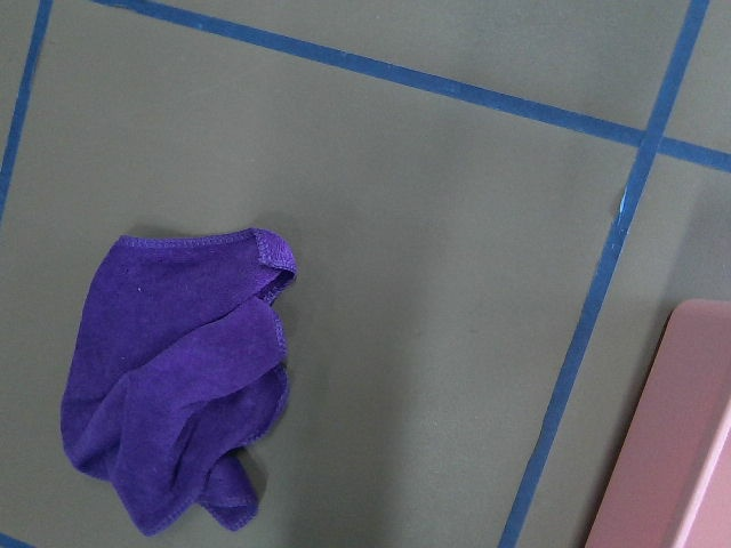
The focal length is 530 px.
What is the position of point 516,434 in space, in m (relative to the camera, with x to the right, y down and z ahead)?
(0.093, 0.101, 0.329)

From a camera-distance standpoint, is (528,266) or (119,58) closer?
(528,266)

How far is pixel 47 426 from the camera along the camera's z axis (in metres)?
0.378

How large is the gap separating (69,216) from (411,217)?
0.236 meters

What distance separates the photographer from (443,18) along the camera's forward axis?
1.044 ft

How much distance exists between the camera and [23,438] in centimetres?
38.2

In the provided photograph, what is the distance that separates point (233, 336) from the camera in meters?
0.324

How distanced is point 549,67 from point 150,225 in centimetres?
27.3

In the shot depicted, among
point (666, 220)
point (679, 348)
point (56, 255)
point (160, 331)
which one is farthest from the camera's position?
point (56, 255)

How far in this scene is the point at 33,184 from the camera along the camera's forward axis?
36.6 centimetres

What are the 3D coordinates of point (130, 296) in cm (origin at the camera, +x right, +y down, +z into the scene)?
(-15.4, 1.6, 34.5)

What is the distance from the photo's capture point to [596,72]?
308mm

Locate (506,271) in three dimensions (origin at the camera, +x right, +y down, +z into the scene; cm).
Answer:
(8.5, -0.1, 32.3)

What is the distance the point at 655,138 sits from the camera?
0.306 meters

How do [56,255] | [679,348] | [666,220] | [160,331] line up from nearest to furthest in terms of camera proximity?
[679,348], [666,220], [160,331], [56,255]

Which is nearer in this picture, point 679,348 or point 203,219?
point 679,348

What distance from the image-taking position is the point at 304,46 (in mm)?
332

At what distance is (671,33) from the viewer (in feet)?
0.986

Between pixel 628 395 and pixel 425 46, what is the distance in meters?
0.245

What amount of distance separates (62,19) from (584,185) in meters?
0.357

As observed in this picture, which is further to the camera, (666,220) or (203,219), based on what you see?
(203,219)

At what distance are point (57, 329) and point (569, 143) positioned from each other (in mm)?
362

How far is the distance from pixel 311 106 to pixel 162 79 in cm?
10.2
